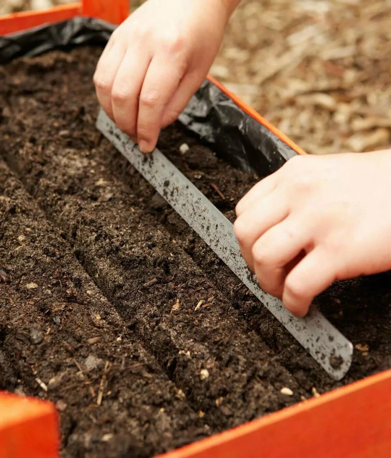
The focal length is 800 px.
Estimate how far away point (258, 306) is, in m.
0.586
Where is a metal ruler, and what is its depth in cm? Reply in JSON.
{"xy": [230, 249], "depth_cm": 60.8}
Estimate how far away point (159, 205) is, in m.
0.669
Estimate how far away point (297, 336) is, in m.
0.554
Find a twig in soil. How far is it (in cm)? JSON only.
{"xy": [102, 384], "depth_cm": 52.2}
